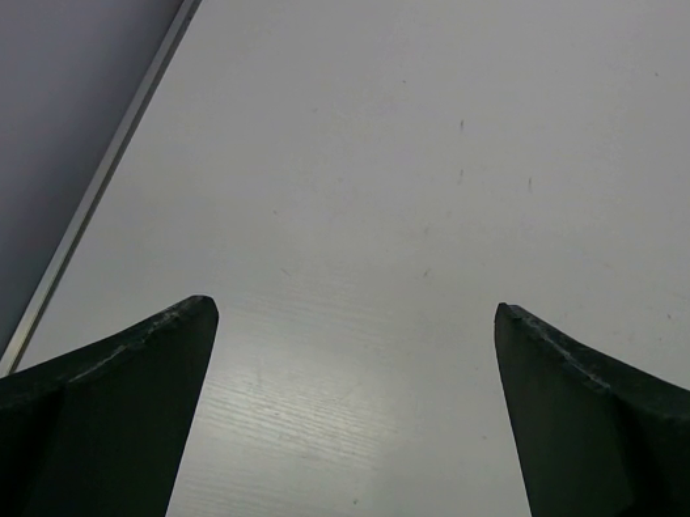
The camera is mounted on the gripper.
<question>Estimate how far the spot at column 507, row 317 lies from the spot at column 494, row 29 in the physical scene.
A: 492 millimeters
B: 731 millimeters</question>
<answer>A</answer>
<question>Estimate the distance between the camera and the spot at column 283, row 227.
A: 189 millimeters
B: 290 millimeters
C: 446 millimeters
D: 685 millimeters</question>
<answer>C</answer>
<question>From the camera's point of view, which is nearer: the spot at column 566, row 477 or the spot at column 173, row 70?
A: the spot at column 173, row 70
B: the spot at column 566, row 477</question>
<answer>B</answer>
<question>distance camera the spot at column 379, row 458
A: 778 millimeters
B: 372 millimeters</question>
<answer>B</answer>
